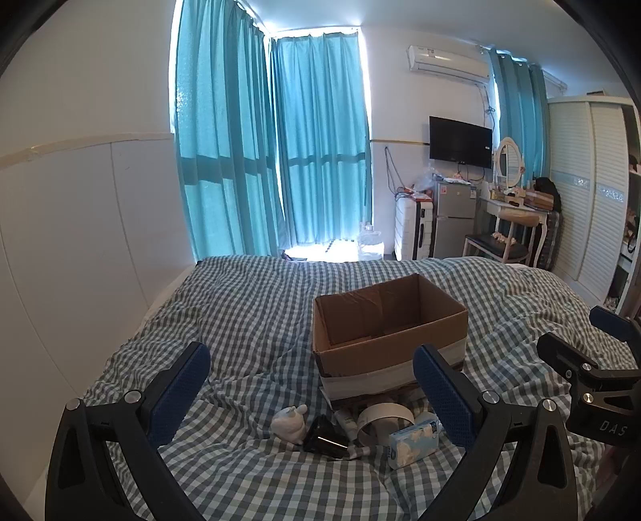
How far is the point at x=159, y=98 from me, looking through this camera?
596 millimeters
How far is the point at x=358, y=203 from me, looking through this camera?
2432 millimeters
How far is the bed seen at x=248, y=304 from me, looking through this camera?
580 millimeters
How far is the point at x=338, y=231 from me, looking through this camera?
2574 millimeters
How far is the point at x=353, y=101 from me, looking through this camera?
1950 millimeters
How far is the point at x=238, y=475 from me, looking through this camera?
190 millimeters
